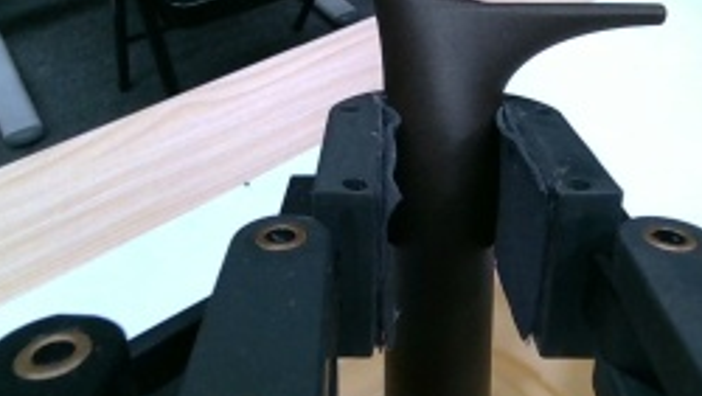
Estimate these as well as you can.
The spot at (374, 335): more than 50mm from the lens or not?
Yes.
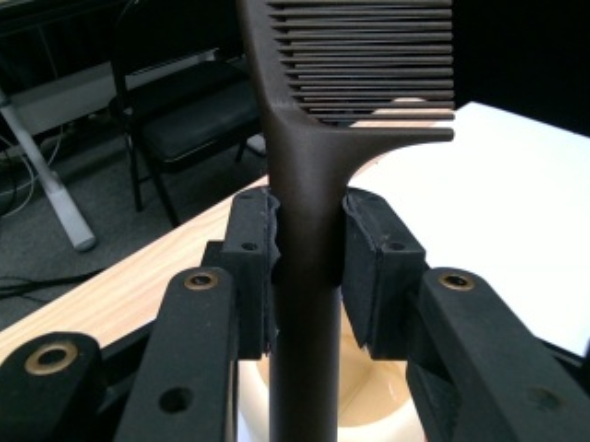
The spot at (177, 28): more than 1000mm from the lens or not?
No.
